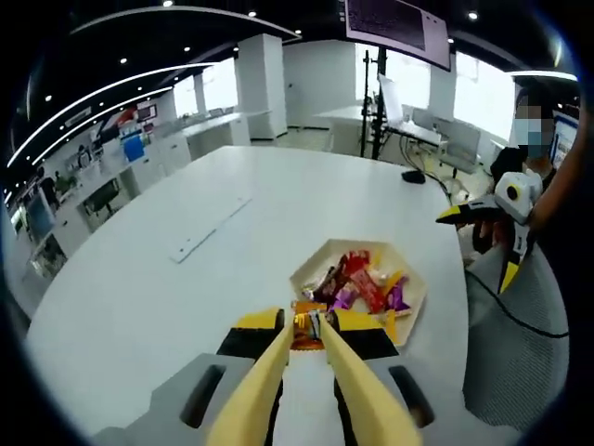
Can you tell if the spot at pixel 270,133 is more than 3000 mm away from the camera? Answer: yes
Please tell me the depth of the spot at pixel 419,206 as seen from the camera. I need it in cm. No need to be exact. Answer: 49 cm
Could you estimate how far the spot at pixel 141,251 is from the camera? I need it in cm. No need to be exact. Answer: 39 cm
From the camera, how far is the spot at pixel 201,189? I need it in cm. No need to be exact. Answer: 63 cm
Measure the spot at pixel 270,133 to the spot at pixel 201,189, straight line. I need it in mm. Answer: 3710 mm
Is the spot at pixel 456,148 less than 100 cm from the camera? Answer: no
